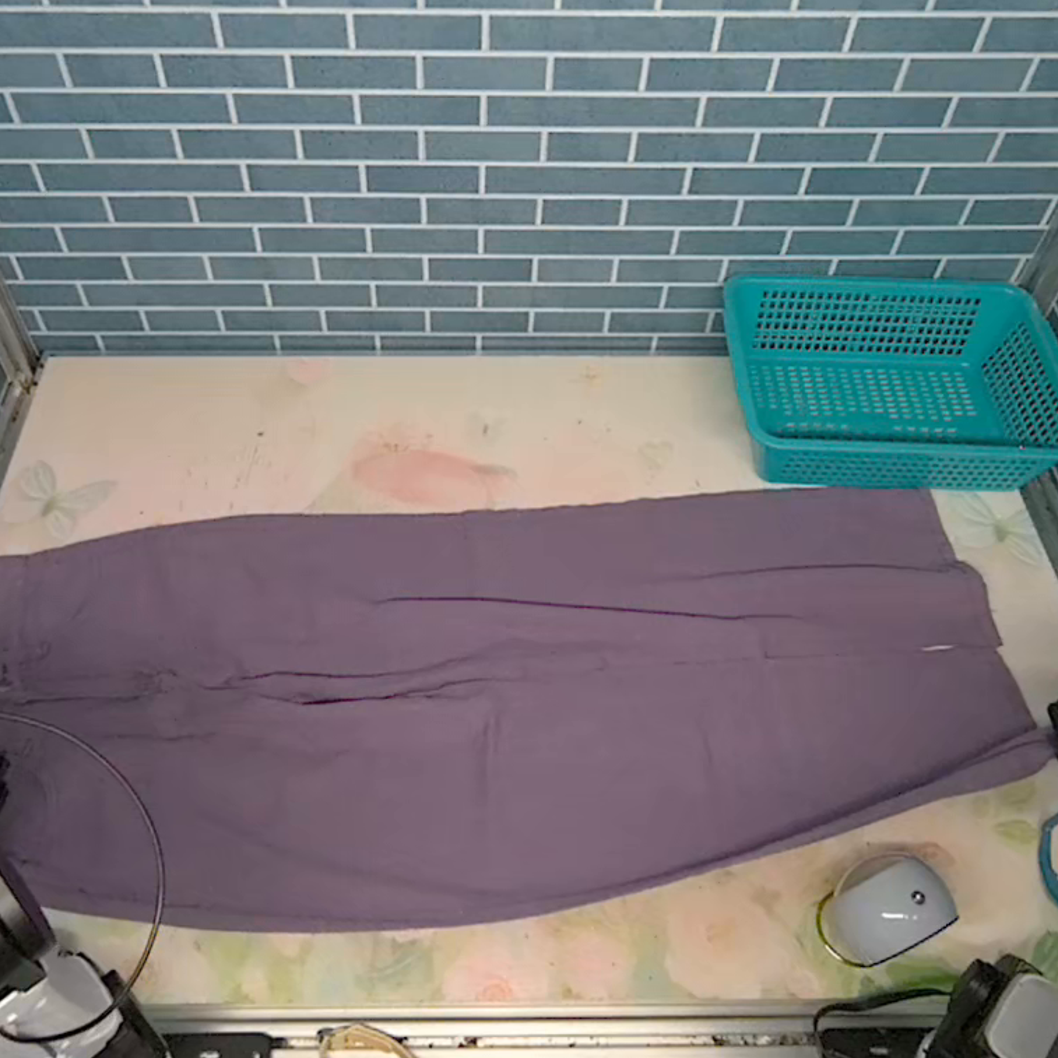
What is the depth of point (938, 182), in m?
1.091
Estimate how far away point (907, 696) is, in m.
0.998
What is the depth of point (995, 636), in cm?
99.7
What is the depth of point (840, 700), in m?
0.994
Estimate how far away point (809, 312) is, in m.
1.194
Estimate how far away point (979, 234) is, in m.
1.138
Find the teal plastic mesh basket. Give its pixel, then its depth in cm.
(835, 382), 121.7 cm
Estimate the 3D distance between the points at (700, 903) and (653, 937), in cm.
5.0
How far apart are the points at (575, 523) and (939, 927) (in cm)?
49.5
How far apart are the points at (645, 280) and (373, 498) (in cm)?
40.3
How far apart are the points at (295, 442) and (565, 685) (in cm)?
41.5
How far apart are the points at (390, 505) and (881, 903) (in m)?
0.587
